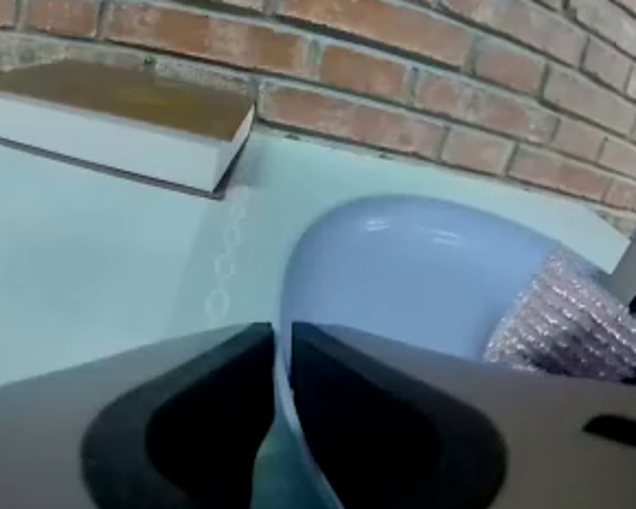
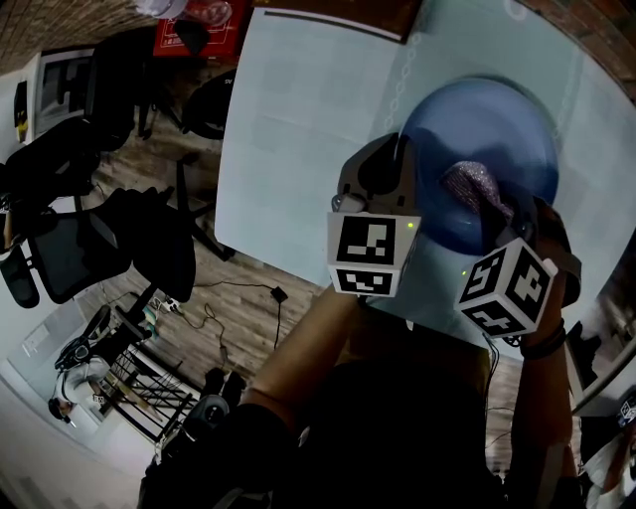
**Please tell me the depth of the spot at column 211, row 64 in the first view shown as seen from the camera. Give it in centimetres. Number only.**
30.4

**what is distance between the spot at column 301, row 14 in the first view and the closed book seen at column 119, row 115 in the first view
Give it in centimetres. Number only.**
22.5

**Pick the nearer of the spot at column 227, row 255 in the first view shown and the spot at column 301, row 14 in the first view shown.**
spot at column 227, row 255 in the first view shown

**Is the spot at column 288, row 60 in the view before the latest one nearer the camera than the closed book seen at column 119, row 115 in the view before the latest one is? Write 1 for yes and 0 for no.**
0

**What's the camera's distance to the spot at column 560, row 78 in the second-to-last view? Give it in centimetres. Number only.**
36.5

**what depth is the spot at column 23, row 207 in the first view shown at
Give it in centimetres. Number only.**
14.9

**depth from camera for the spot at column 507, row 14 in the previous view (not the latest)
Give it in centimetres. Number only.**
30.6

